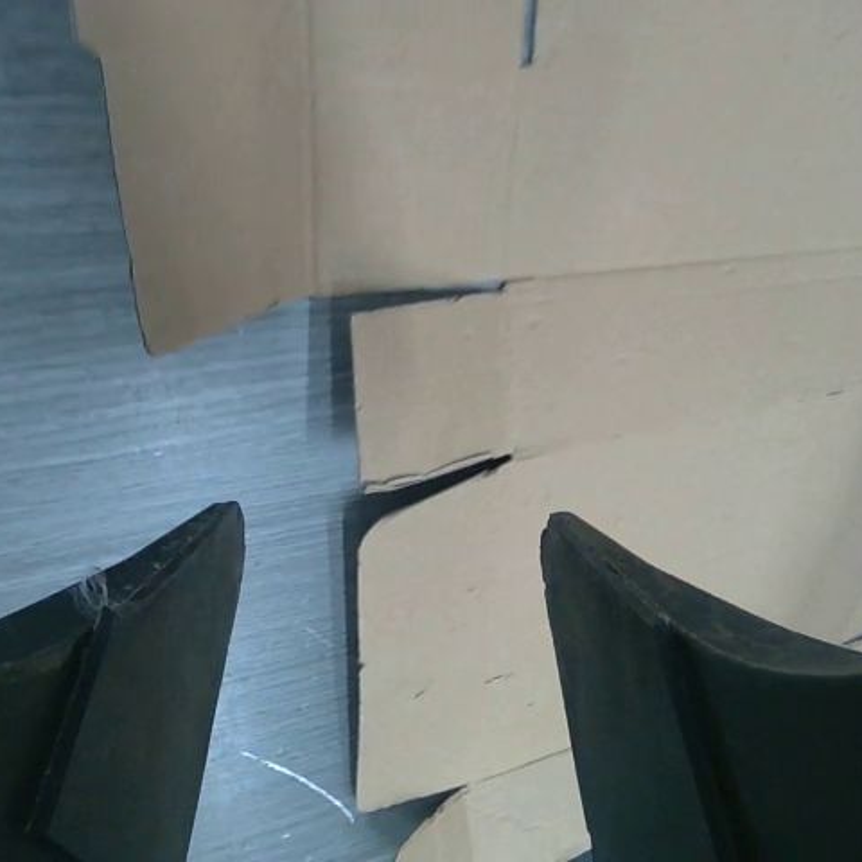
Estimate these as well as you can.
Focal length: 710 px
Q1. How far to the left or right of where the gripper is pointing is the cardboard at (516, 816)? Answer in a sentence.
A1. I need to move sideways to line up with the cardboard at (516, 816), and the move is 64 mm to the right.

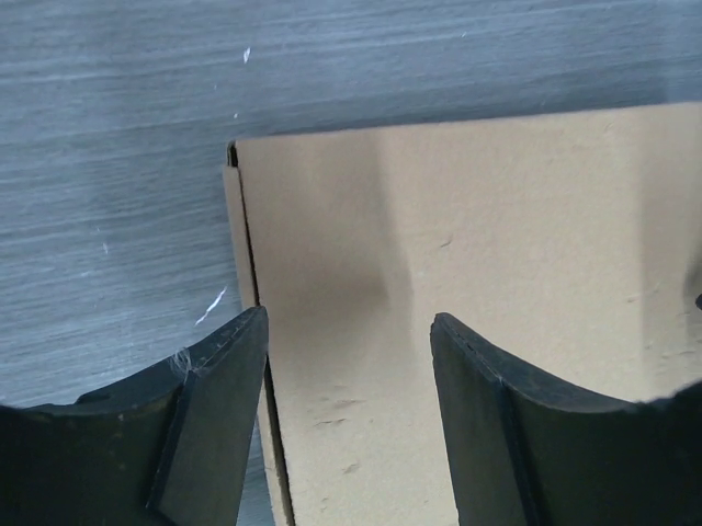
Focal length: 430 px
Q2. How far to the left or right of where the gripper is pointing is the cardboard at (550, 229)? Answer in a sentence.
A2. I need to move sideways to line up with the cardboard at (550, 229), and the move is 91 mm to the right.

